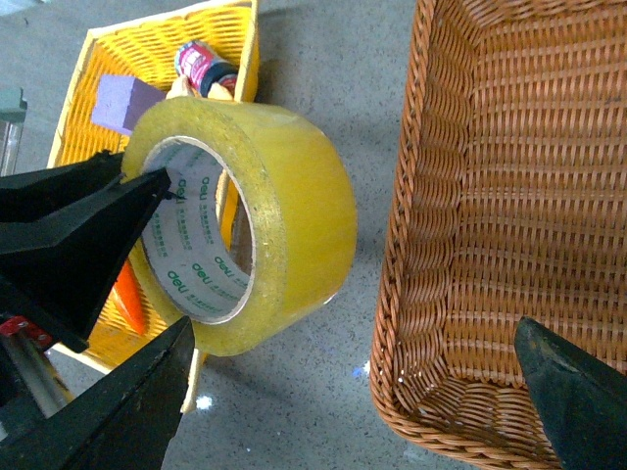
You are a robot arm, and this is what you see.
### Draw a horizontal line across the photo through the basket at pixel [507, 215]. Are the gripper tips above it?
No.

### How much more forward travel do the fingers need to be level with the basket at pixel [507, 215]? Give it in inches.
7.0 inches.

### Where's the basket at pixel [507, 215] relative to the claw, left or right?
Right.

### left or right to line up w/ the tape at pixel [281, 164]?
Left.

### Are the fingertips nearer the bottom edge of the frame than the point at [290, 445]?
No.

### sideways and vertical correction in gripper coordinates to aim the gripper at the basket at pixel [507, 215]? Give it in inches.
5.2 inches right / 2.2 inches down.

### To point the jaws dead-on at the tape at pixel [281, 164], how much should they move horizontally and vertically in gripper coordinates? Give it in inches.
0.8 inches left / 0.8 inches up.

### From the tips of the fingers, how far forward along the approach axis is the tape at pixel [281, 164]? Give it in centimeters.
6.7 centimeters.

